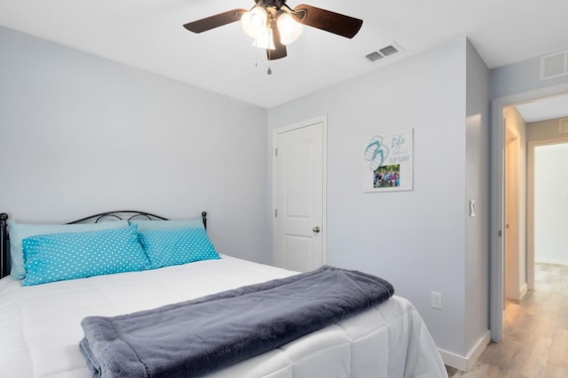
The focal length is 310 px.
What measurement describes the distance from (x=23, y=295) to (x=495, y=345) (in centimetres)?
341

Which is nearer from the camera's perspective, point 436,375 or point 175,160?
point 436,375

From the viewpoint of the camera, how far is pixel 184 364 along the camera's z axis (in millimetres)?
824

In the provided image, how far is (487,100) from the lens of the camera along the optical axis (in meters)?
2.72

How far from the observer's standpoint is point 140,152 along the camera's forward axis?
2823 mm

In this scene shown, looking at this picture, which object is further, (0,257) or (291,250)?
(291,250)

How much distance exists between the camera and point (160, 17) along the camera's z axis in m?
2.08

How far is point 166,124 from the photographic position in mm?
3006

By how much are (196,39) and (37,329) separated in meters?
2.04

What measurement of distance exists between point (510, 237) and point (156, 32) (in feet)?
14.7

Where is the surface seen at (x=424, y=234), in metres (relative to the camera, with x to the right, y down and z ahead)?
(1.12, 0.36, 2.44)

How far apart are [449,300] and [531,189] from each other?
316 cm

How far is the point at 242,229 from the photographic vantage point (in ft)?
12.0

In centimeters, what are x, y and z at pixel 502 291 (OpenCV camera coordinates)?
(193, 91, 270)

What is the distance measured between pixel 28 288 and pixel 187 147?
1793 millimetres

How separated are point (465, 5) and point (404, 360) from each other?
210 cm

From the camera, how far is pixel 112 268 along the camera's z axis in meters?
2.07

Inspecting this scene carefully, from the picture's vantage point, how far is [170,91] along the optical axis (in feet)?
9.99

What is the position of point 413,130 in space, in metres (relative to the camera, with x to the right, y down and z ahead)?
(1.06, -0.48, 2.54)

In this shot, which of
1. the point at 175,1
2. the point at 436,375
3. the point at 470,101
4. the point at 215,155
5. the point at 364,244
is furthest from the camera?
the point at 215,155

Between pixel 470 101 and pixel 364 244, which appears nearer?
pixel 470 101

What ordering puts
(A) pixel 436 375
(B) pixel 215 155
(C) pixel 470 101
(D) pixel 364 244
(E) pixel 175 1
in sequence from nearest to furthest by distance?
1. (A) pixel 436 375
2. (E) pixel 175 1
3. (C) pixel 470 101
4. (D) pixel 364 244
5. (B) pixel 215 155

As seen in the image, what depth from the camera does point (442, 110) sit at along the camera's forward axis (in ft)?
7.81
